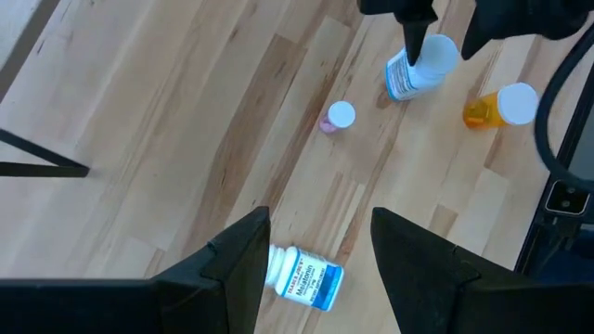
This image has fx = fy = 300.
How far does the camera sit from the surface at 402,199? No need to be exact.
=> 368 mm.
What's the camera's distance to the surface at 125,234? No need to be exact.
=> 321 mm.
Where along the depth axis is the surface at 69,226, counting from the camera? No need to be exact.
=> 313 mm.
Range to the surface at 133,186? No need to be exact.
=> 324 mm.
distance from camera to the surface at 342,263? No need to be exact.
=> 355 mm.
